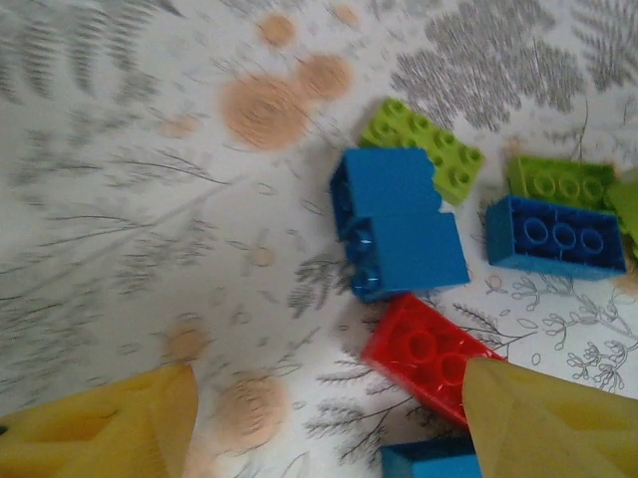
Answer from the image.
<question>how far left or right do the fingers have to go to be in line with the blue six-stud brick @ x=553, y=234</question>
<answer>0.11 m to the right.</answer>
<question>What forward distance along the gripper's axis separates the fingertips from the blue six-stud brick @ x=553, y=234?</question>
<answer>About 0.10 m.</answer>
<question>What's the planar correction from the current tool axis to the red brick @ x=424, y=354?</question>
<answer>0.04 m to the right, then 0.04 m down.</answer>
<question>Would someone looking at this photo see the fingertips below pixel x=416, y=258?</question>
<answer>Yes.</answer>
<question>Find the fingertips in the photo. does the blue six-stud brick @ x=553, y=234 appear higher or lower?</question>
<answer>Higher.</answer>
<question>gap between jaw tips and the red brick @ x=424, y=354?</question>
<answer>About 0.08 m.</answer>
